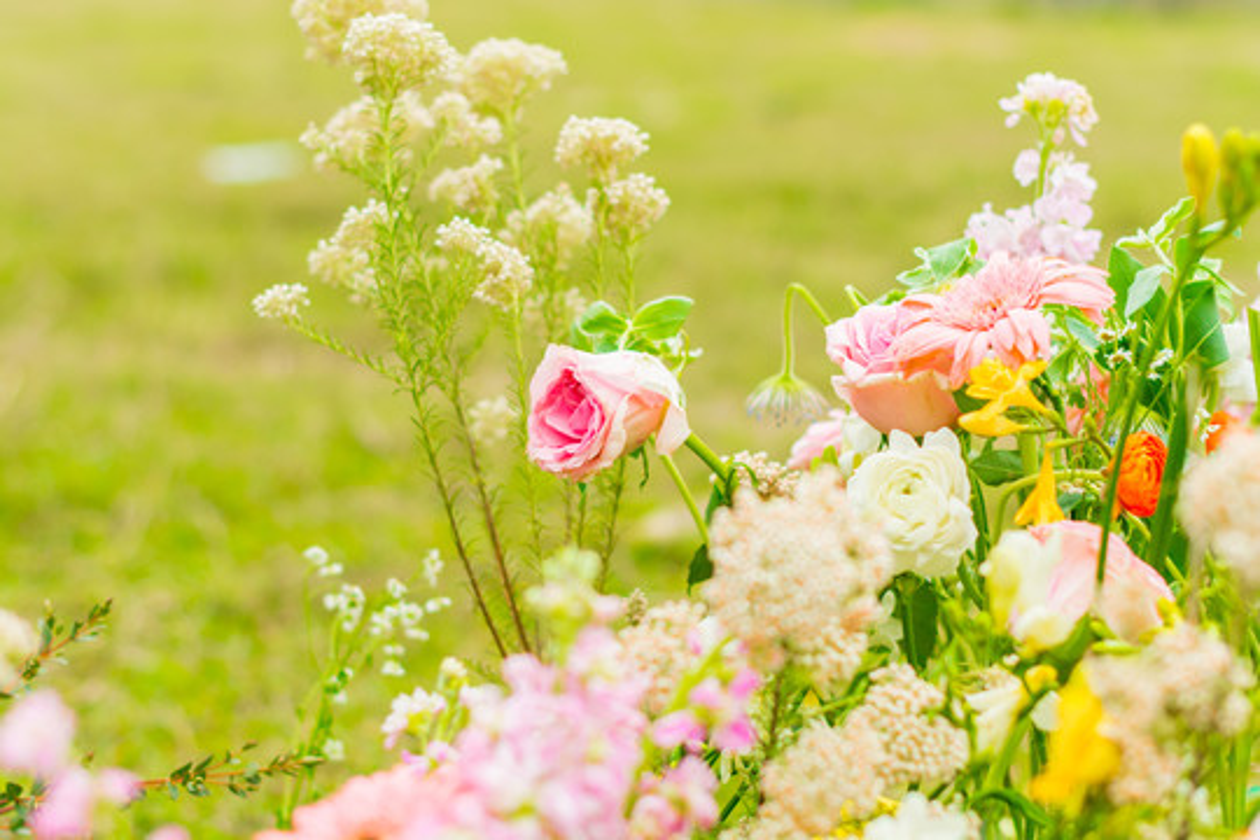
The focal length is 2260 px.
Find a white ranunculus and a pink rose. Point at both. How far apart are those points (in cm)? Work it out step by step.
White ranunculus: pixel (918, 500), depth ≈ 93.9 cm
Pink rose: pixel (600, 409), depth ≈ 97.3 cm
Difference in the image plane ≈ 13.8 cm
Depth difference = 97.3 - 93.9 = 3.4 cm
Distance = sqrt(difference in the image plane^2 + depth difference^2) = sqrt(13.8^2 + 3.4^2) = 14.2 cm
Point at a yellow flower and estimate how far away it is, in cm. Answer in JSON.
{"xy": [1076, 750], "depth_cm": 77.9}
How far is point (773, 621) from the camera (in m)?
0.80
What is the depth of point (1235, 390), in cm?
102.7
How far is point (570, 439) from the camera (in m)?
1.00
